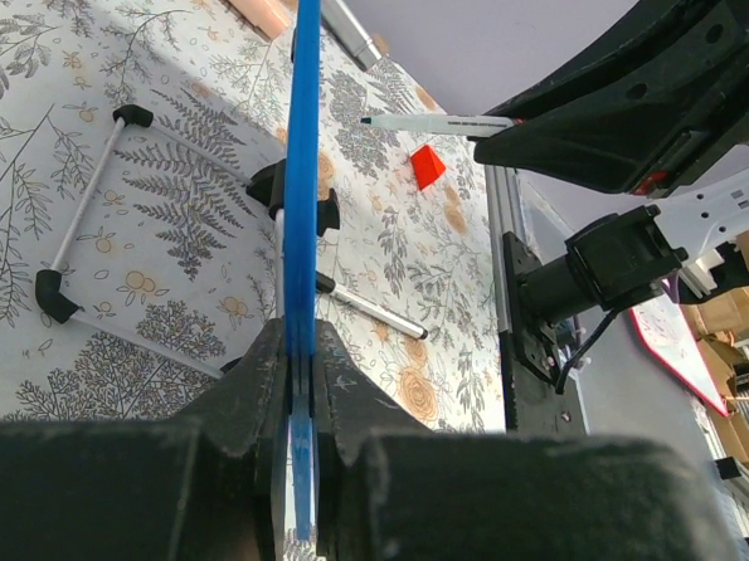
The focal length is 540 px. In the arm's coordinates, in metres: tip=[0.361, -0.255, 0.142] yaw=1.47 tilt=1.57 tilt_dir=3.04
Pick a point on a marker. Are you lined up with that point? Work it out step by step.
Marker: at (428, 123)
Where the gripper would land, going straight down: (107, 465)
Gap right in the image ≈ 0.074 m
Gap up in the image ≈ 0.150 m
Image right, in the arm's axes = (cos(yaw), sin(yaw)) = (cos(1.47), sin(1.47)) = (0.101, 0.995)
Image up, in the arm's axes = (-sin(yaw), cos(yaw)) = (-0.995, 0.101)
Move = gap right × image right + gap up × image up = 0.074 × (0.101, 0.995) + 0.150 × (-0.995, 0.101) = (-0.142, 0.089) m
Goal = tip + move = (0.361, -0.255) + (-0.142, 0.089) = (0.219, -0.166) m
Length of the move = √((-0.142)² + 0.089²) = 0.168 m
Lined up (within 0.02 m)? 0.168 ≥ 0.02, so no
